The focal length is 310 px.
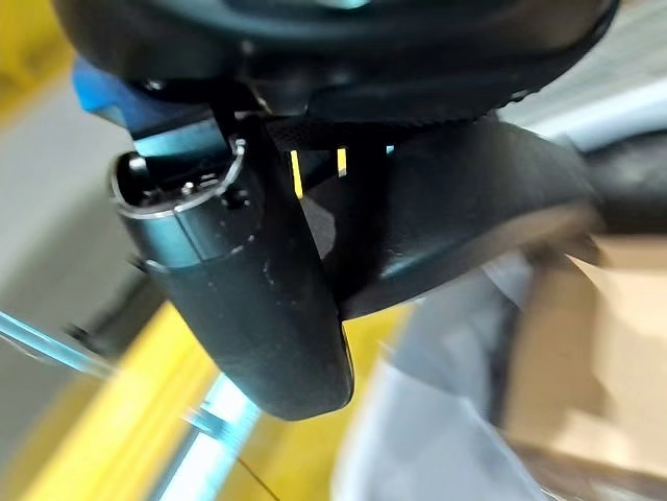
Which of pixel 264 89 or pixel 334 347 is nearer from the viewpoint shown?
pixel 264 89

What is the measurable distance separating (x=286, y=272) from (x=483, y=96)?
4.9cm

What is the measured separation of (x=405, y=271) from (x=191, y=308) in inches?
1.81

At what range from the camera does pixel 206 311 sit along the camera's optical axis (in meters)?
0.063

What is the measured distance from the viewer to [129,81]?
0.168ft

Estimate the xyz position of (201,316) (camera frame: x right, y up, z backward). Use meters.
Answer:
(-0.027, -0.011, -0.064)

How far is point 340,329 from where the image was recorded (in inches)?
3.16

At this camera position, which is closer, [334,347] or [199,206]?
[199,206]

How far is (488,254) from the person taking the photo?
74 millimetres

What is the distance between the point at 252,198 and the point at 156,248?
0.019m

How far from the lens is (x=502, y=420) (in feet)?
0.836

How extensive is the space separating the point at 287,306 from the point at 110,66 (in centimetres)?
4.9

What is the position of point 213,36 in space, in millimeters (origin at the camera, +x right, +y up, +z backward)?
(-16, 30, -42)

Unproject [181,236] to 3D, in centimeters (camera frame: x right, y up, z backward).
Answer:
(-2.6, 0.4, -5.3)

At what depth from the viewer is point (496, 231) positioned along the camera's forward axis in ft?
0.231

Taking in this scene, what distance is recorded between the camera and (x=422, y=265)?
0.228 feet

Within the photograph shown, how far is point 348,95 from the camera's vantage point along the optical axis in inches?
2.08

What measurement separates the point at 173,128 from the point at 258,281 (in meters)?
0.030

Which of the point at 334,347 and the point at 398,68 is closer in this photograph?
the point at 398,68

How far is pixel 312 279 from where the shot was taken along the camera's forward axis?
6.9 cm
